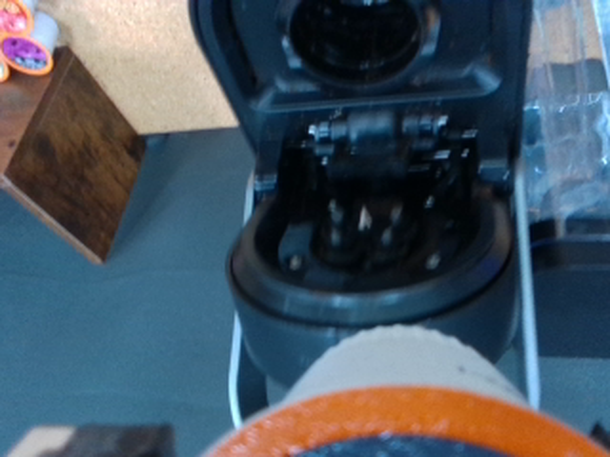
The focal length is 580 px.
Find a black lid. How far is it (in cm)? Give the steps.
Position in the image: (298, 63)
Endpoints: (223, 86), (523, 86)
Size in the image = 523 - 223 = 300 px
Physical size: about 11.6 cm
Distance from the camera = focal length * physical size / size in the image = 580 * 11.6 / 300 = 22.4 cm
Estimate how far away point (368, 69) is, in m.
0.232
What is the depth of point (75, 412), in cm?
52.0
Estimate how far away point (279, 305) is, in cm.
18.7
